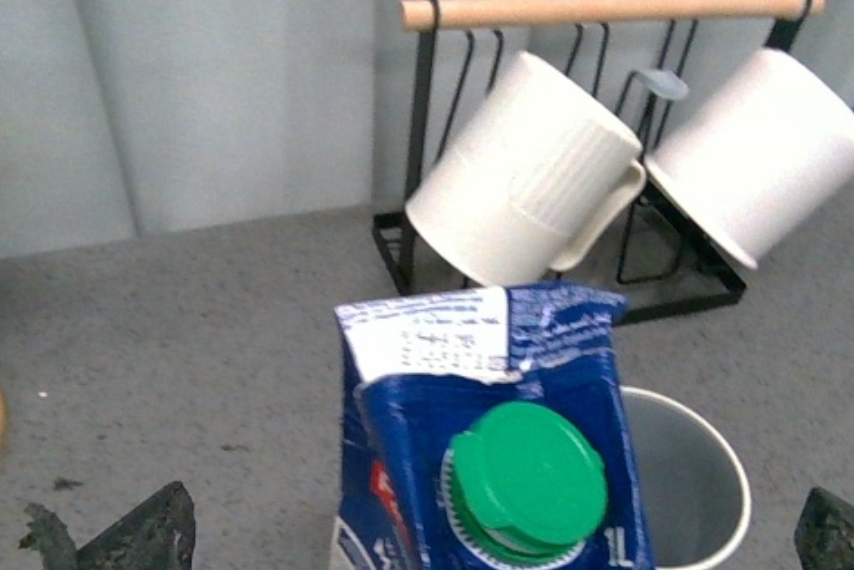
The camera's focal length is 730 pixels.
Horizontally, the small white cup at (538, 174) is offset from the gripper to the right.
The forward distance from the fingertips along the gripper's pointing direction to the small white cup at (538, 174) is 10 inches.
